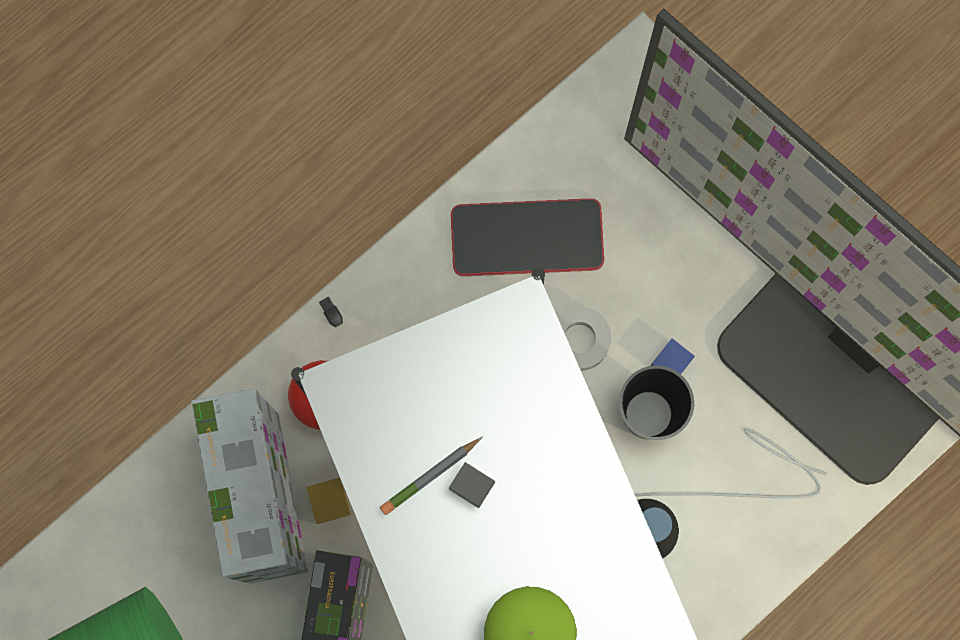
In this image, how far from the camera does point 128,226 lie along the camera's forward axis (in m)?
2.794

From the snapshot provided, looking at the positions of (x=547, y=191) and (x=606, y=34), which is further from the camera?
(x=606, y=34)

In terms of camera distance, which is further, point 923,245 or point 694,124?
point 694,124

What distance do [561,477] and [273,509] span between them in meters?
0.414

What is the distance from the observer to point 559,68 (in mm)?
2830

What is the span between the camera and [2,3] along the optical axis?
2.852m

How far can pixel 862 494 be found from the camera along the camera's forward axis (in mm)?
1927

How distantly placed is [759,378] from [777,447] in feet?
0.236

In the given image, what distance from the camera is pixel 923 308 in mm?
1594

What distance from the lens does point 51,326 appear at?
277.0 cm

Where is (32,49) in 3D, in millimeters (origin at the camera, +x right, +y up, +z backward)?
(-664, 402, -2840)

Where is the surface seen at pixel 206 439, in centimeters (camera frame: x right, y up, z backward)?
(-24.8, -10.8, -173.1)

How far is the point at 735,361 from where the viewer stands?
194.0cm

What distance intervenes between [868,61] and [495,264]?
1084mm

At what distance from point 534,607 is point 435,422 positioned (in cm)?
16.2

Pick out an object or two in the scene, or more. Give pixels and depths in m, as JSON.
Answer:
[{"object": "cup", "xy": [656, 403], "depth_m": 1.939}]

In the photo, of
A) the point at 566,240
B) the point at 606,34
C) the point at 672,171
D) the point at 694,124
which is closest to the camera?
the point at 694,124

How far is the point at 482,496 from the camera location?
136.9 cm
